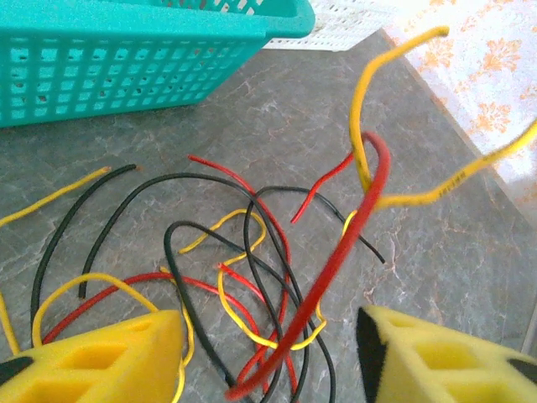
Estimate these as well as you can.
How far left or right, up or down, and forward or back must the fingertips move to reach the teal basket at (79, 58)?
A. left 88 mm; down 66 mm; forward 94 mm B. left 88 mm; up 66 mm; forward 94 mm C. right 88 mm; down 66 mm; forward 94 mm D. right 88 mm; up 66 mm; forward 94 mm
-> B
Aligning with the white basket at (344, 21). Lateral correction? Vertical correction?
A. left 77 mm; down 93 mm B. left 77 mm; up 93 mm C. right 77 mm; up 93 mm D. right 77 mm; down 93 mm
-> C
What is the forward (approach-axis) distance from the jaw tips to the white basket at (344, 21)?
A. 323 mm B. 528 mm
-> A
